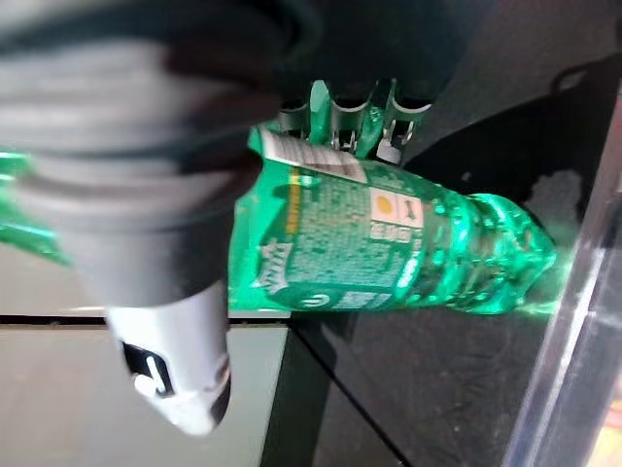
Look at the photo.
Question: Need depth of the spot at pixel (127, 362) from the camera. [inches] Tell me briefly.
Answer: The spot at pixel (127, 362) sits 2.9in from the camera.

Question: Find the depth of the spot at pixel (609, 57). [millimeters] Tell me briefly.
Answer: From the viewpoint of this photo, the spot at pixel (609, 57) is 163mm away.

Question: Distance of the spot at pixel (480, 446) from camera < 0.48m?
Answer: yes

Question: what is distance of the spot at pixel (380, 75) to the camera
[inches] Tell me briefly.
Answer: The spot at pixel (380, 75) sits 3.7in from the camera.

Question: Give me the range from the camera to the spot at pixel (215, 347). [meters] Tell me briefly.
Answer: The spot at pixel (215, 347) has a depth from the camera of 0.077m.

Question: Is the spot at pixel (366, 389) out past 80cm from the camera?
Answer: no

